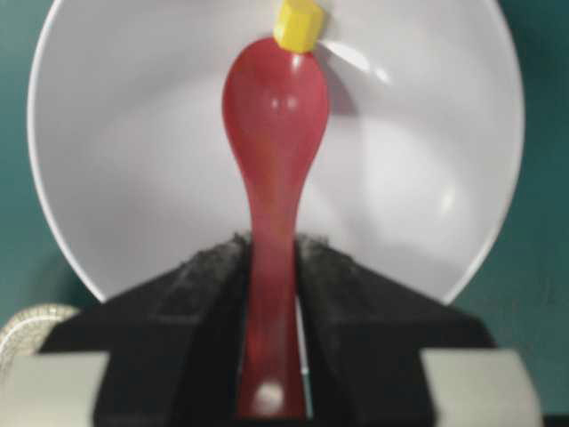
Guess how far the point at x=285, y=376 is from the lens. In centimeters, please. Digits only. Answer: 15.0
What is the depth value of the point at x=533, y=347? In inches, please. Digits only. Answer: 9.8
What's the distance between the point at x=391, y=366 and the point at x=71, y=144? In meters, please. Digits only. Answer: 0.155
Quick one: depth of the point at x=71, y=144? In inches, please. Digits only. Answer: 7.8
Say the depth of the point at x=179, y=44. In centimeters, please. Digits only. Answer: 22.2
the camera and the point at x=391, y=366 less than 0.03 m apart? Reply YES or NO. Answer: NO
